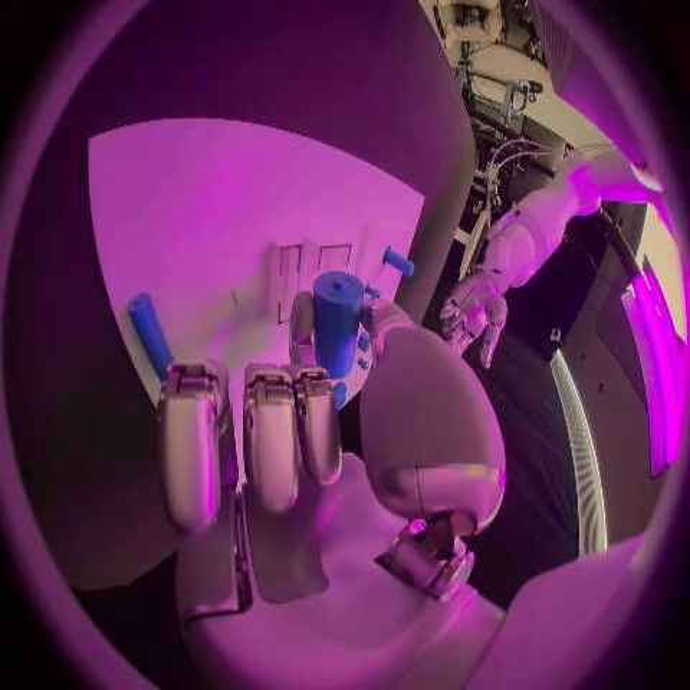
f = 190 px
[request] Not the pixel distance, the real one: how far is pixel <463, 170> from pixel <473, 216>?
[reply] 123.6 cm
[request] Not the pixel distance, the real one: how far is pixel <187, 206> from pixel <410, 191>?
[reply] 27.1 cm
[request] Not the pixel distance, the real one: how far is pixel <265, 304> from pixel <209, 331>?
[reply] 4.8 cm
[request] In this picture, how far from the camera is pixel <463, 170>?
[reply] 37.0 cm
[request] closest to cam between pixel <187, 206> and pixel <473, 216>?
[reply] Pixel <187, 206>
